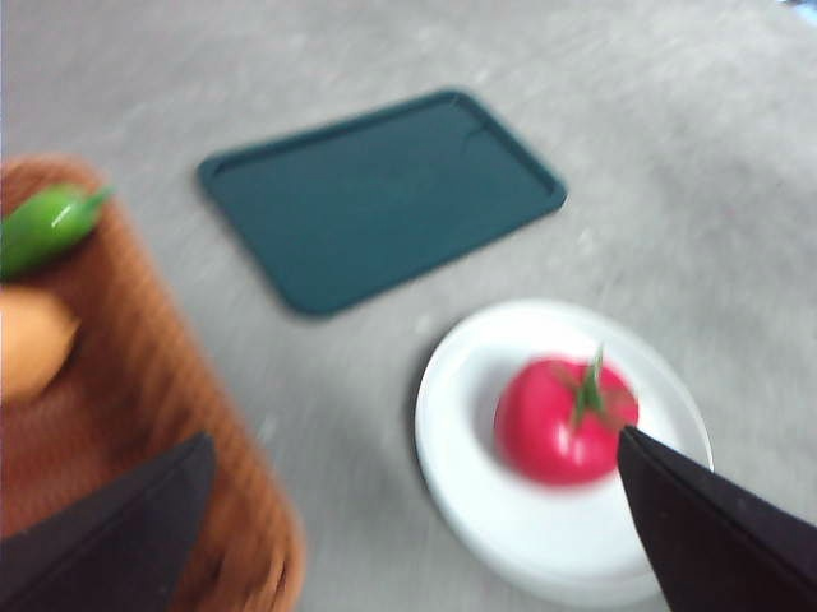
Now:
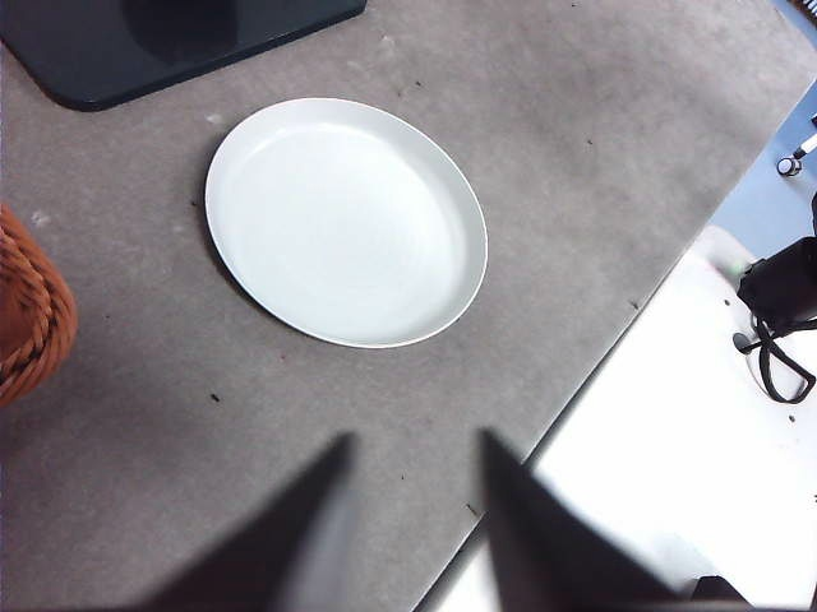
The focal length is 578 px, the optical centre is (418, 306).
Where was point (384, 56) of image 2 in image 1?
[584, 251]
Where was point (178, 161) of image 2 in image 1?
[389, 368]
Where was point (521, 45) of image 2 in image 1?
[727, 229]
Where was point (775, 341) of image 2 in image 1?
out of view
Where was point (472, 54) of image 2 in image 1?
[675, 242]
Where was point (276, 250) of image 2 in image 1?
[480, 467]
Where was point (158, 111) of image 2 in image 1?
[374, 318]
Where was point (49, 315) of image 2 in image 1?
[280, 567]
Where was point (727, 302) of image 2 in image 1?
out of view
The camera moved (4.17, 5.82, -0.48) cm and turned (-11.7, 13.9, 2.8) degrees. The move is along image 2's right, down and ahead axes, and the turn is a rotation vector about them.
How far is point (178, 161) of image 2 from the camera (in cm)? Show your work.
Same point in image 1: (389, 368)
Lens distortion: small
Corrected for the turn = (389, 368) rotated by (11.7, -13.9, -2.8) degrees = (244, 254)
Parallax in y = 254 - 161 = 93 px
Pixels from centre = 254 - 306 = -52 px
Depth = (focal length * move down - pixels from centre * move ahead) / parallax = (578 * 5.82 - (-52) * (-0.48)) / 93 = (3363.96 - 24.96) / 93 = 3339 / 93 = 35.9 cm
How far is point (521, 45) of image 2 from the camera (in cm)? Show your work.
Same point in image 1: (727, 229)
Lens distortion: small
Corrected for the turn = (727, 229) rotated by (11.7, -13.9, -2.8) degrees = (568, 105)
Parallax in y = 105 - 45 = 60 px
Pixels from centre = 105 - 306 = -201 px
Depth = (focal length * move down - pixels from centre * move ahead) / parallax = (578 * 5.82 - (-201) * (-0.48)) / 60 = (3363.96 - 96.48) / 60 = 3267.48 / 60 = 54.5 cm
